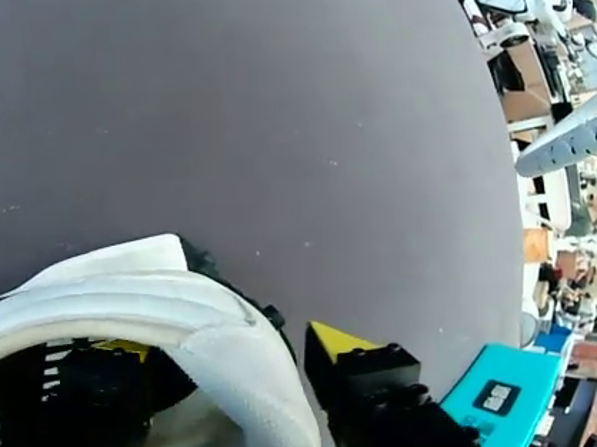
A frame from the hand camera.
Operator: Estimate the distance from the camera to pixel (453, 317).
Robot: approximately 309 mm
Operator: Camera-to-shoe at pixel (72, 302) range?
Robot: approximately 63 mm
Operator: Please tell me the depth of pixel (417, 93) as seen from the camera.
Robot: approximately 278 mm
Operator: Any idea how far the shoe at pixel (72, 302) is from pixel (92, 353)?
Robot: approximately 16 mm
Operator: Is the camera more than 230 mm away from pixel (30, 112)?
Robot: no
Operator: what depth is pixel (92, 353) at
Robot: approximately 65 mm
Operator: If I'm looking through this camera, how far away is pixel (304, 183)?
Robot: approximately 194 mm
